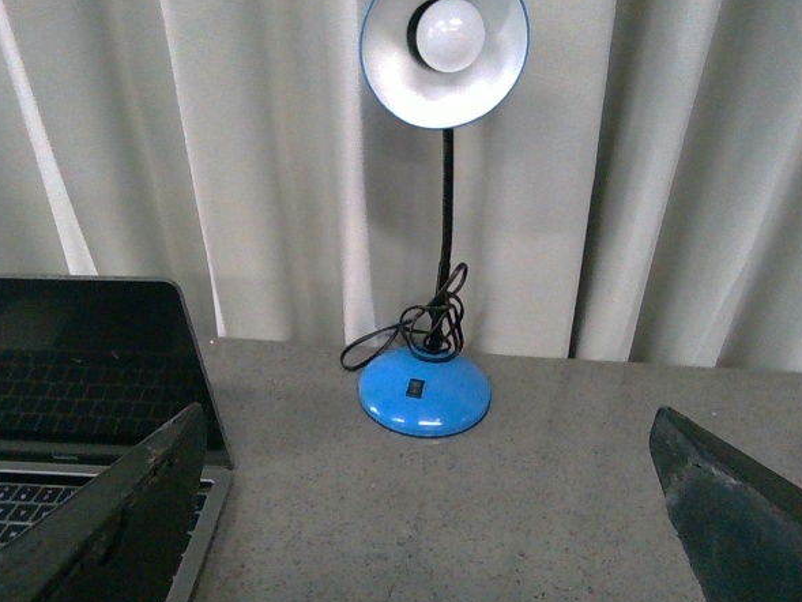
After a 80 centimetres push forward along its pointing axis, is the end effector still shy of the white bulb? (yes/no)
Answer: no
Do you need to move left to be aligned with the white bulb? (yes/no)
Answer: no
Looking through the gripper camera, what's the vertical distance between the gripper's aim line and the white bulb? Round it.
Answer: 4 centimetres up
